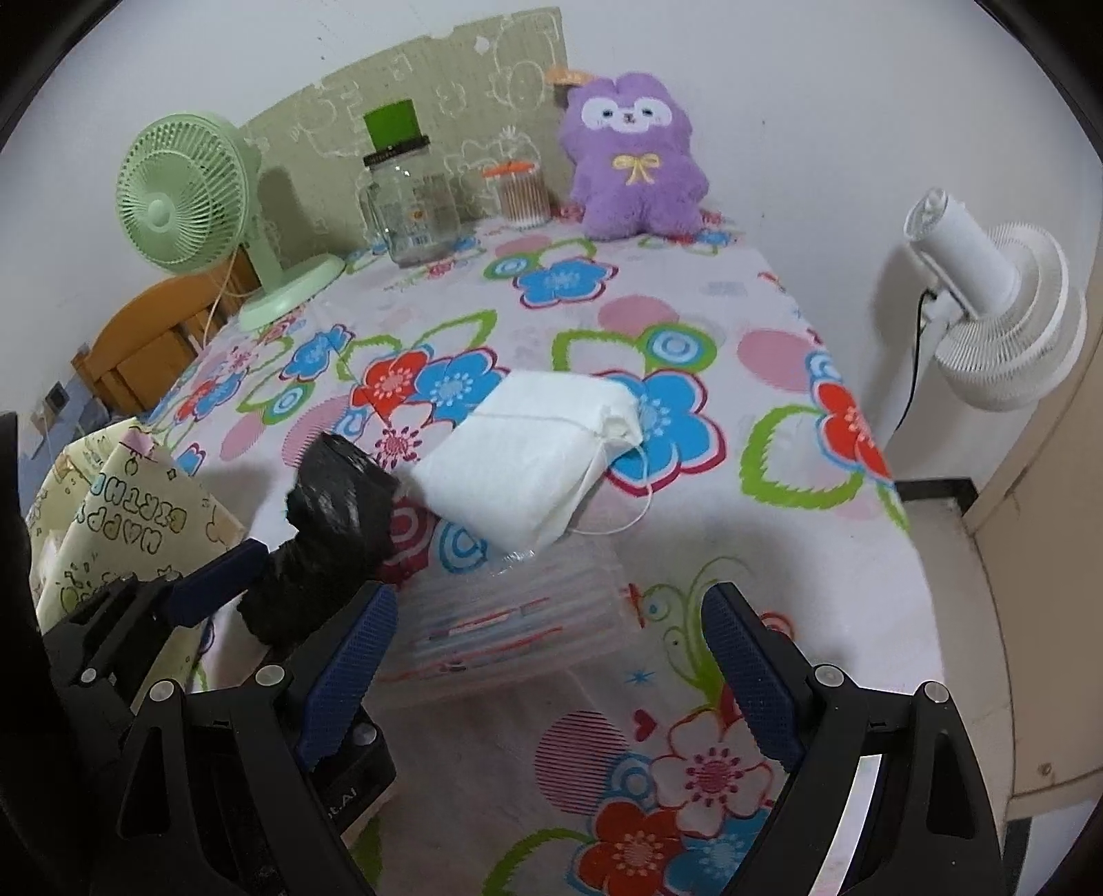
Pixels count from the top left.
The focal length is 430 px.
how wide would u say the white cloth pouch at (511, 474) is about 88 mm
I'd like to know which is nearer the camera: the white cloth pouch at (511, 474) or the purple plush toy at (626, 135). the white cloth pouch
How far is the purple plush toy at (626, 135) to the white cloth pouch at (511, 474)? about 359 mm
